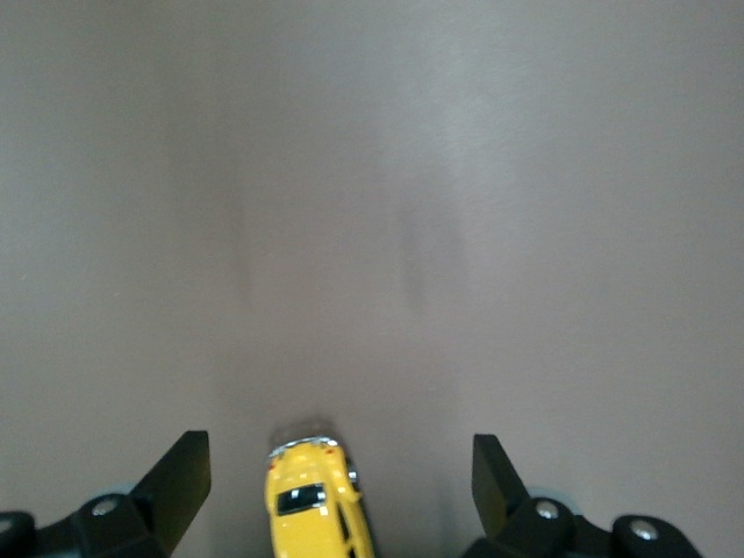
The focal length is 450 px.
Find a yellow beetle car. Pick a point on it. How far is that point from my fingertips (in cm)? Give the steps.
Where the fingertips would meet: at (345, 444), depth ~ 16.4 cm
Yellow beetle car: at (314, 496), depth ~ 21.5 cm
Ahead = object depth - fingertip depth = 21.5 - 16.4 = 5.1 cm
Right of the fingertips ~ -1.8 cm
Down from the fingertips ~ 4.4 cm
Total distance = sqrt(ahead**2 + right**2 + down**2) = sqrt(5.1**2 + (-1.8)**2 + 4.4**2) = 7.0 cm
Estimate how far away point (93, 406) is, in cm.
25.8
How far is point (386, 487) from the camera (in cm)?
23.6
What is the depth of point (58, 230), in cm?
26.5
